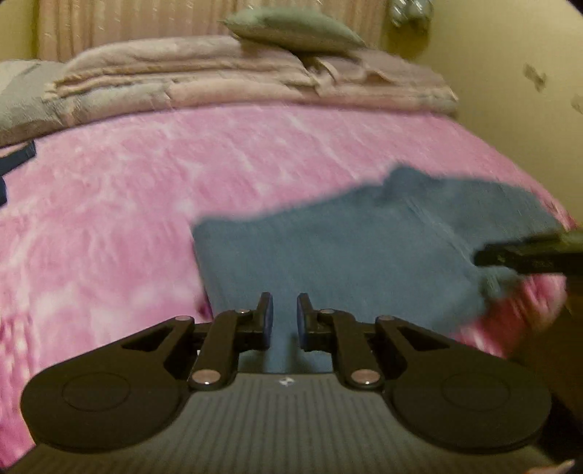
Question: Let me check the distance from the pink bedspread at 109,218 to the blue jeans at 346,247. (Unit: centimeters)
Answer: Around 26.9 cm.

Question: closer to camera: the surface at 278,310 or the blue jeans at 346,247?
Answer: I'd say the surface at 278,310.

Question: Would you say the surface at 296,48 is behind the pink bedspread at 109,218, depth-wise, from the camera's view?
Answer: Yes

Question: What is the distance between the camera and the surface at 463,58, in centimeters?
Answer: I'd estimate 135.5 cm.

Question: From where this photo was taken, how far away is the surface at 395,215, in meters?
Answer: 0.318 m or so.

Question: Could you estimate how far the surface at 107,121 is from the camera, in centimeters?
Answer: 51.7 cm, roughly.

